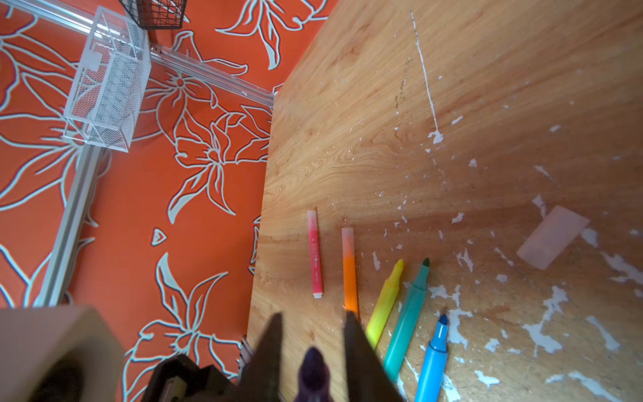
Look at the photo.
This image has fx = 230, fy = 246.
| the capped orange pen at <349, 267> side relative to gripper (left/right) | right |
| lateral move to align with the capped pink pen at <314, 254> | 0.003 metres to the left |
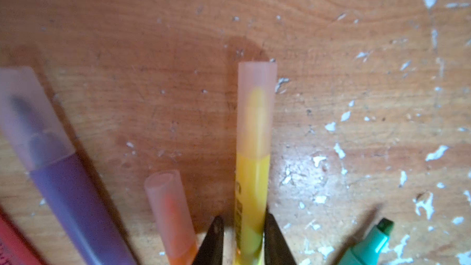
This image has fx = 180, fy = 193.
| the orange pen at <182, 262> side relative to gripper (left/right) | left |
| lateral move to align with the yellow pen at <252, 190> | 0.006 metres to the right |
